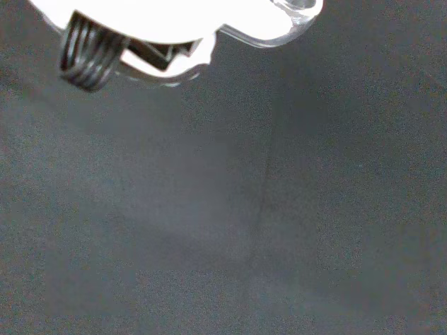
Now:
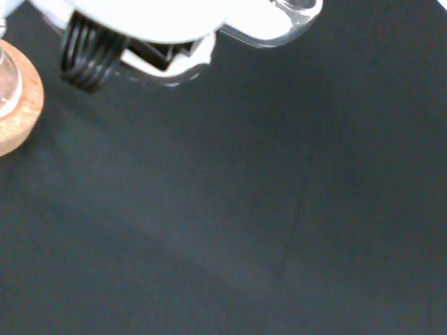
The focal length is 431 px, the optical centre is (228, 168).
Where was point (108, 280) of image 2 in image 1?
[67, 253]
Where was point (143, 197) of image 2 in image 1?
[98, 169]
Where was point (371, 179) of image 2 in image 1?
[345, 132]
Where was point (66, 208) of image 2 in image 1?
[13, 185]
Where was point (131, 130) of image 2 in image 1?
[77, 104]
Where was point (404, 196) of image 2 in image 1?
[384, 144]
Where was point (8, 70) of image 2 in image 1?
out of view
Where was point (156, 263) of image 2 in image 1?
[119, 232]
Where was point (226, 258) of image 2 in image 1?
[195, 220]
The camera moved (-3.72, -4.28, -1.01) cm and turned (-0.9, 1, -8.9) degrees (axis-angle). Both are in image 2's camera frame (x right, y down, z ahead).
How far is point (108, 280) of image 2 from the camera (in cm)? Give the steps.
Match in image 1: (67, 253)
Lens distortion: small
Corrected for the turn = (67, 253) rotated by (0.9, -1, 8.9) degrees = (48, 220)
Shift in x = 48 - 108 = -60 px
Pixels from centre = 48 - 228 = -180 px
Depth = (focal length × move right - pixels from centre × move ahead) / shift = (431 × (-3.72) - (-180) × (-1.01)) / (-60) = (-1603.32 - 181.8) / (-60) = -1785.12 / (-60) = 29.8 cm
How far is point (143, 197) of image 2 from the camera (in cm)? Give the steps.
Match in image 1: (98, 169)
Lens distortion: small
Corrected for the turn = (98, 169) rotated by (0.9, -1, 8.9) degrees = (92, 141)
Shift in y = 141 - 197 = -56 px
Pixels from centre = 141 - 168 = -27 px
Depth = (focal length × move down - pixels from centre × move ahead) / shift = (431 × (-4.28) - (-27) × (-1.01)) / (-56) = (-1844.68 - 27.27) / (-56) = -1871.95 / (-56) = 33.4 cm
